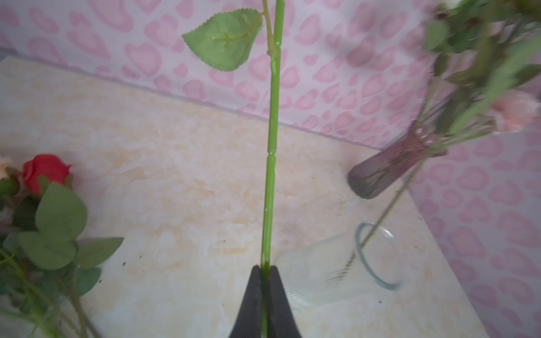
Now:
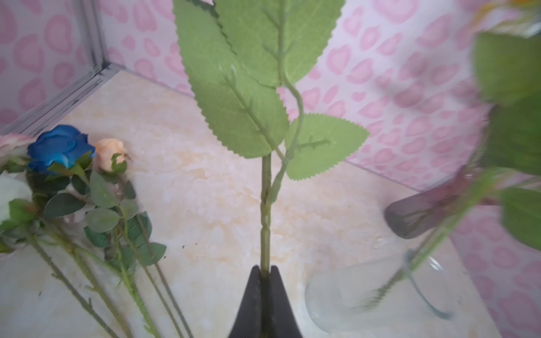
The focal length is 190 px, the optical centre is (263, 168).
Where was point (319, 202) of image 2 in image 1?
[282, 179]
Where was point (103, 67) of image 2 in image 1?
out of view
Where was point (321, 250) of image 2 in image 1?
[287, 229]
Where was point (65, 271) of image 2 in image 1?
out of view
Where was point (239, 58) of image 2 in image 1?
out of view
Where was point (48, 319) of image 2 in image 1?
out of view
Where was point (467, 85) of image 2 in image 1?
[415, 36]
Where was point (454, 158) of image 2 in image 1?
[408, 113]
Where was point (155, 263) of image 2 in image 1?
[88, 291]
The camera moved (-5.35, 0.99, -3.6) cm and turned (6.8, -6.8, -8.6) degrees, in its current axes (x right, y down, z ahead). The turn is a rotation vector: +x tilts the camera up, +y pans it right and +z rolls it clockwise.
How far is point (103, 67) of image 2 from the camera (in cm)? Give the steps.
In image 1: out of view, so can't triangulate
Depth: about 49.5 cm
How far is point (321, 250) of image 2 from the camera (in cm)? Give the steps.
In image 1: (287, 229)
Lens distortion: small, but non-square pixels can throw off triangulation
Depth: about 41.9 cm
